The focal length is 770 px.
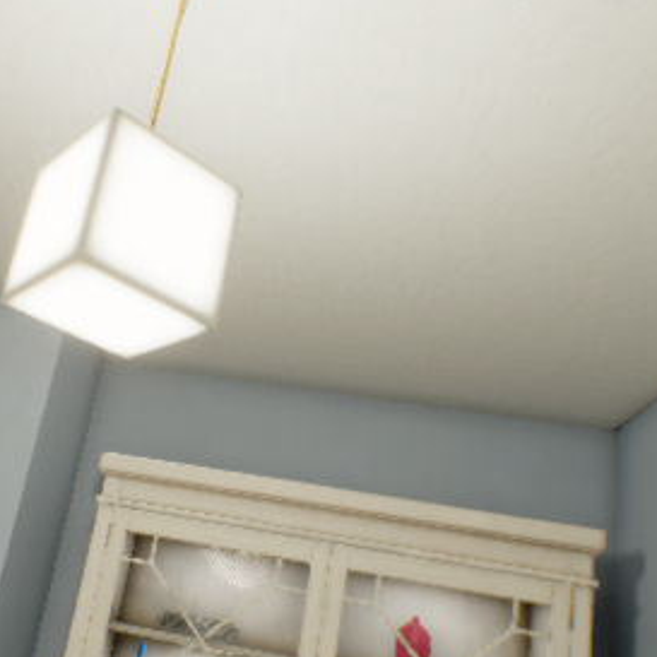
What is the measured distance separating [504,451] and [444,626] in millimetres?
705

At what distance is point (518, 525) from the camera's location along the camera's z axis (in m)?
2.33

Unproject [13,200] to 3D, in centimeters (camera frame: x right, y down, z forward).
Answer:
(-86, -34, 201)

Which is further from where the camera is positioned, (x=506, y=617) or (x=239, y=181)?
(x=506, y=617)

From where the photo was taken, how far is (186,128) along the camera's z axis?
1.69 metres

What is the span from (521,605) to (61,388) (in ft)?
5.61

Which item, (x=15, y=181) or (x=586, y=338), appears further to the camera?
(x=586, y=338)

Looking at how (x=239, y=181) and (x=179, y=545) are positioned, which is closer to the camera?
(x=239, y=181)

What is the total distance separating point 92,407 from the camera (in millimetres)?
2931

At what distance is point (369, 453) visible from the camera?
2.93 meters

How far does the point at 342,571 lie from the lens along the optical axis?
88.9 inches

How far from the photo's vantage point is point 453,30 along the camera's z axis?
1.42 metres

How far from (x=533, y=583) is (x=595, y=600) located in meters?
0.61

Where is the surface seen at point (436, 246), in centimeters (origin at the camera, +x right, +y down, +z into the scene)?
(25, -19, 202)

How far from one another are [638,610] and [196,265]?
7.12ft

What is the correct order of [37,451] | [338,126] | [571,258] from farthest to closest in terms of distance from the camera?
[37,451]
[571,258]
[338,126]

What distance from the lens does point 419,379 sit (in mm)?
2798

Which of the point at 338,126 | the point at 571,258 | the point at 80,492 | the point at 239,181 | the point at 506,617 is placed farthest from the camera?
the point at 80,492

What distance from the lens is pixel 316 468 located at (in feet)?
9.50

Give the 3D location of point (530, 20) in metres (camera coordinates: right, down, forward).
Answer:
(0.31, -0.49, 1.39)

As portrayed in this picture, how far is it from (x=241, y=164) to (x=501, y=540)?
4.35 ft

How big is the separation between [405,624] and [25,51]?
1.91 m

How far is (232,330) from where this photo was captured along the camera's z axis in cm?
262
